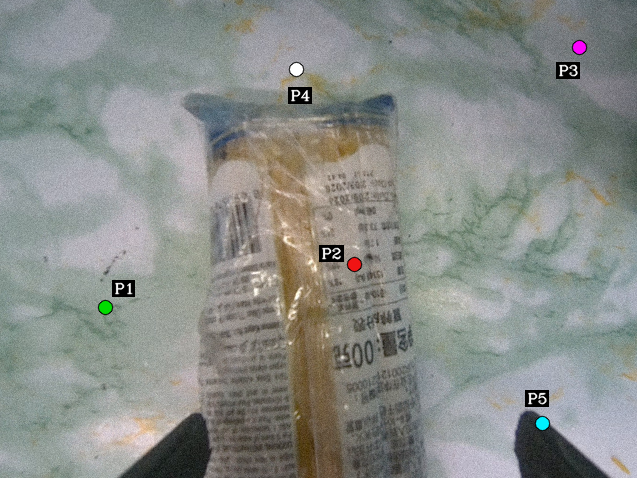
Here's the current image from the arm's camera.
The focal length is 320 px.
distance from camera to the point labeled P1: 6 inches
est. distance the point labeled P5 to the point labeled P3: 7 inches
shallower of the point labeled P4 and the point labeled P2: the point labeled P2
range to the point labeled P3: 6 inches
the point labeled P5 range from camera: 3 inches
